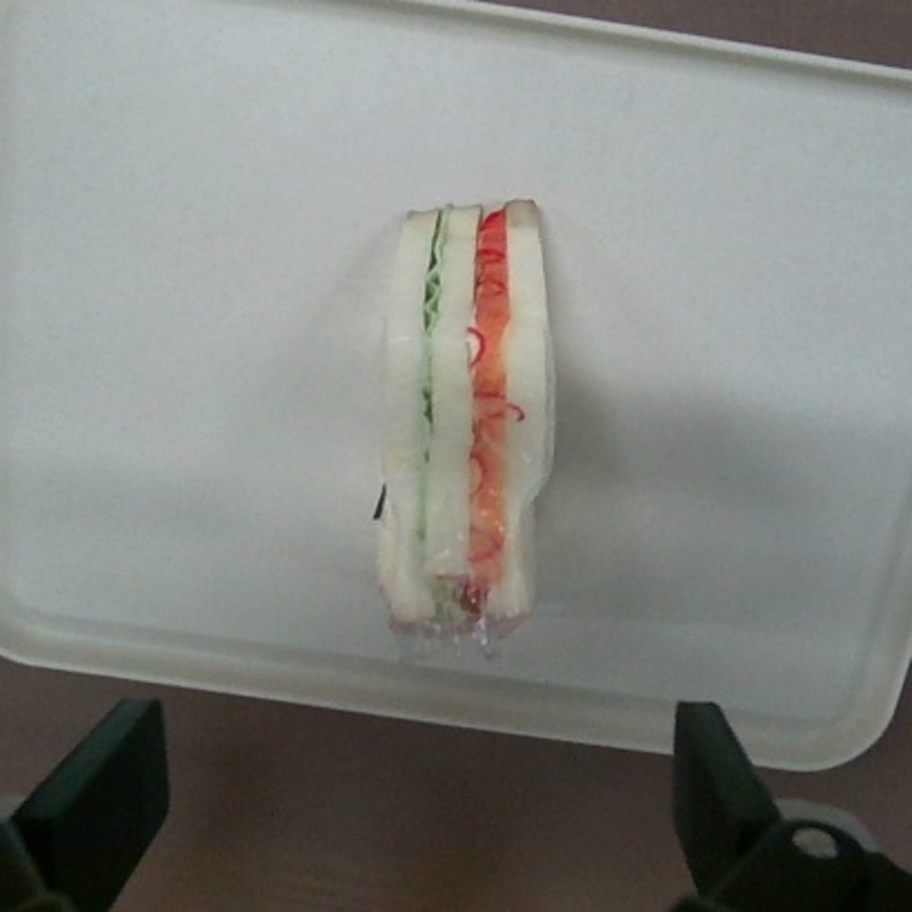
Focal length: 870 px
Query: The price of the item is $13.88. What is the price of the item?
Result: The price of the item is $13.88.
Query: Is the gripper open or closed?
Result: It is open.
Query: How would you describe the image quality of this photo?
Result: The photo is somewhat soft and grainy, with muted lighting.
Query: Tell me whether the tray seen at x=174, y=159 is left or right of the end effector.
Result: left
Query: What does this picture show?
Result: A plastic-wrapped sandwich with green and red-orange fillings lies on a white tray, with two dark gripper fingers at the bottom of the view.
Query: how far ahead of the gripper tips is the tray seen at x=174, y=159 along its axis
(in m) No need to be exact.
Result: 0.16
